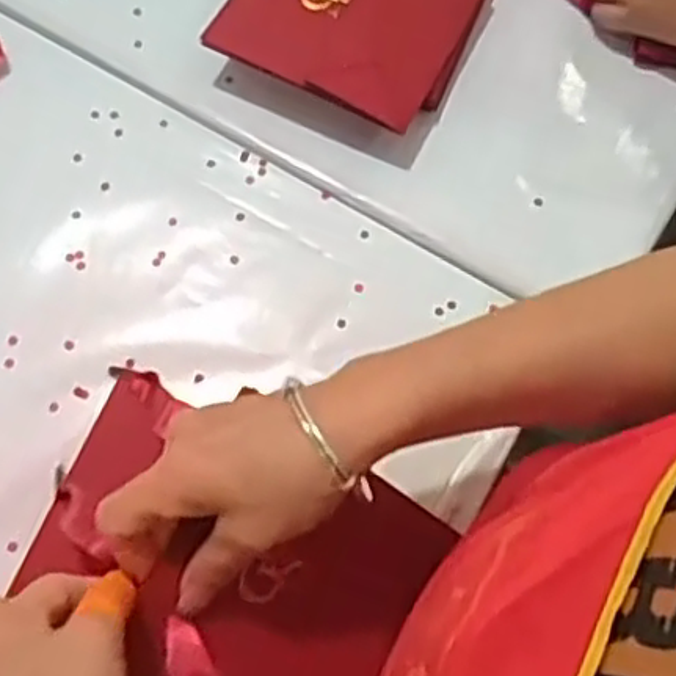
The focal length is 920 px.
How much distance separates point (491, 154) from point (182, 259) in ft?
0.67

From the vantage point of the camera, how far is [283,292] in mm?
543

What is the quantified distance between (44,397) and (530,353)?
0.909 feet

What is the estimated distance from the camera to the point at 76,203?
0.56 m

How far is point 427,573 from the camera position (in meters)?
0.48

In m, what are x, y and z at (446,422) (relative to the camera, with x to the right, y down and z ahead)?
(0.044, 0.032, 0.384)

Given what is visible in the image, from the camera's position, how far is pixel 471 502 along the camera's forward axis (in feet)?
1.66

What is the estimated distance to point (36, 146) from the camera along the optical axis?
57.1 centimetres

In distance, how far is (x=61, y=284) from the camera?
537 millimetres

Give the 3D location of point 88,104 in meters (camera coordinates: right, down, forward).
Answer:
(-0.162, -0.153, 0.580)

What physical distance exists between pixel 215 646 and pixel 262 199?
25.7cm

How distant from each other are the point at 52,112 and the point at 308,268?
0.20 meters

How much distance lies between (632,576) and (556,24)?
470mm

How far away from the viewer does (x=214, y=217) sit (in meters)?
0.56

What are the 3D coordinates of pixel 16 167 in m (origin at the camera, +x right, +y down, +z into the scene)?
(-0.201, -0.108, 0.565)

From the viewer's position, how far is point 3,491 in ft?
1.65

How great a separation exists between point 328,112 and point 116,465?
24.6cm

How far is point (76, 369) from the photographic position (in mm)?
523
